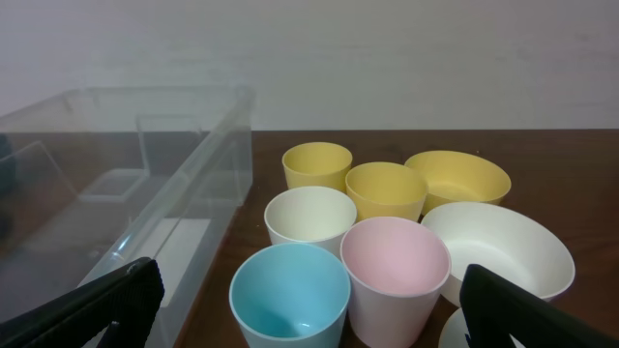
Q: A robot computes the horizontal offset from the pink cup at pixel 397,261 to the light blue cup at pixel 291,280 in image pixels, with x increasing rightward. Is that offset positive or negative?
1. positive
2. negative
A: 2.
Q: Should an alarm that triggers when the pink cup at pixel 397,261 is left of the gripper in the camera view stay silent?
1. yes
2. no
A: 1.
